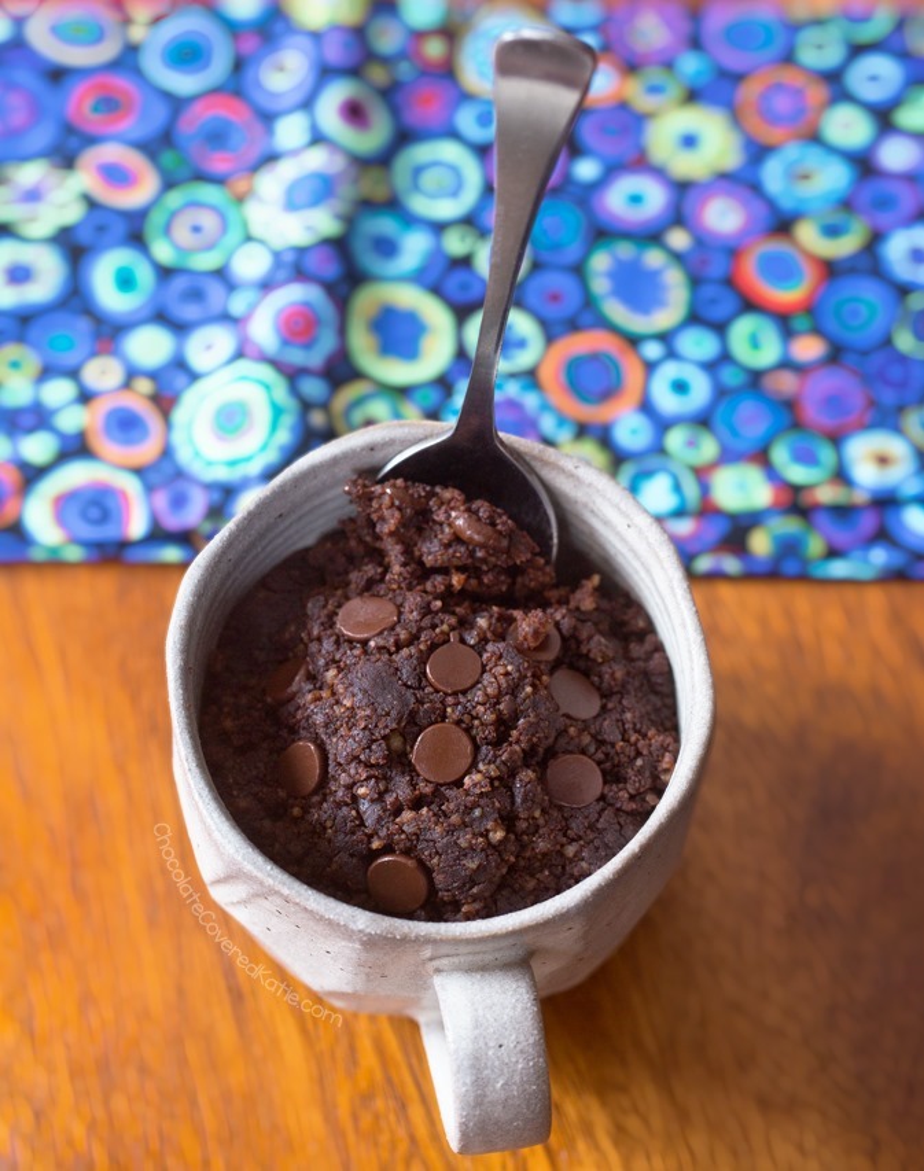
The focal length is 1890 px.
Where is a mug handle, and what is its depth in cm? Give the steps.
Position in the image: (489, 1059)
Endpoints: (481, 969), (499, 1149)
Size in pixels = sqrt((499 - 481)^2 + (1149 - 969)^2) = 181 px
Physical size: about 2.9 cm
Depth = focal length * physical size / size in pixels = 1890 * 2.9 / 181 = 30.3 cm
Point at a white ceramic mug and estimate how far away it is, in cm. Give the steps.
Position in the image: (442, 956)
Endpoints: (387, 423), (492, 1148)
Size in pixels = sqrt((492 - 387)^2 + (1148 - 423)^2) = 733 px
Physical size: about 12.5 cm
Depth = focal length * physical size / size in pixels = 1890 * 12.5 / 733 = 32.2 cm
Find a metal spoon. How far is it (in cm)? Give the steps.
Position in the image: (519, 194)
Endpoints: (478, 494), (544, 29)
Size in pixels = sqrt((544 - 478)^2 + (494 - 29)^2) = 470 px
Physical size: about 8.0 cm
Depth = focal length * physical size / size in pixels = 1890 * 8.0 / 470 = 32.2 cm
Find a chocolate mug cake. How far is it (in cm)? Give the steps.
Position in the image: (435, 714)
Endpoints: (209, 669), (674, 759)
Size in pixels = sqrt((674 - 209)^2 + (759 - 669)^2) = 474 px
Physical size: about 8.4 cm
Depth = focal length * physical size / size in pixels = 1890 * 8.4 / 474 = 33.5 cm
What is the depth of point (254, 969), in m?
0.39
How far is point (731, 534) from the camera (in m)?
0.44
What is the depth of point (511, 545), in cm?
35.0
